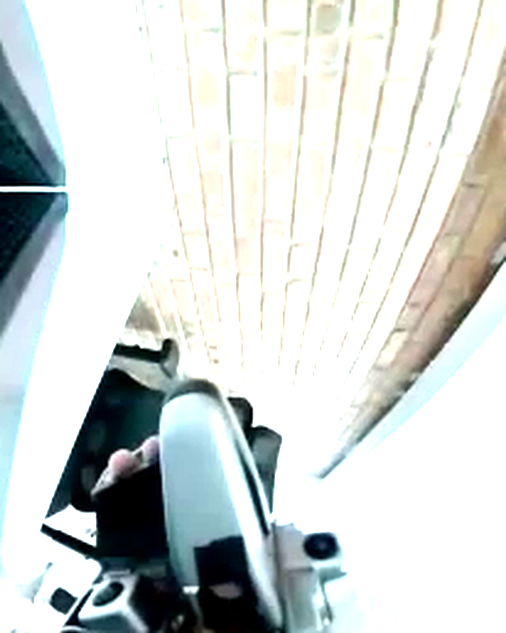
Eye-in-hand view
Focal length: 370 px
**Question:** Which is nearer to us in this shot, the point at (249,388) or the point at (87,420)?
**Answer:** point at (87,420)

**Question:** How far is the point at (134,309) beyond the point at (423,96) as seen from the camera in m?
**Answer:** 0.7

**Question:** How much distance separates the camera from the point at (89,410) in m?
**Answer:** 1.2

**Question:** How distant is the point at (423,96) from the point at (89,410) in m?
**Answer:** 1.3

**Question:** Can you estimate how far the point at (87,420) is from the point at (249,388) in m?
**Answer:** 0.6

